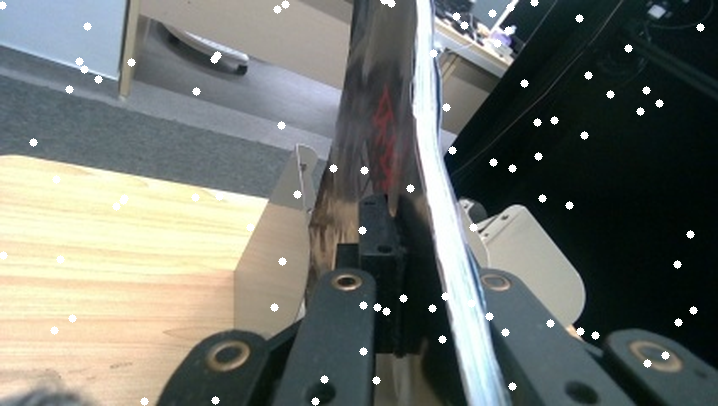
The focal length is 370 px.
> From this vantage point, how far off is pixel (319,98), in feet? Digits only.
7.0
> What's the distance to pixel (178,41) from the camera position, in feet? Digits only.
6.0
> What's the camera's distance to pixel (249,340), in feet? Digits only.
0.2
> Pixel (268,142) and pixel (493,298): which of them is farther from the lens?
pixel (268,142)
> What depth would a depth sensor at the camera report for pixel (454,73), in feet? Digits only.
5.4
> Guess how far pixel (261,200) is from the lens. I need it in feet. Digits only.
1.5
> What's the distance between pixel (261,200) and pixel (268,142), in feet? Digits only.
4.0
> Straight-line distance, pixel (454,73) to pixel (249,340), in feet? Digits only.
5.7
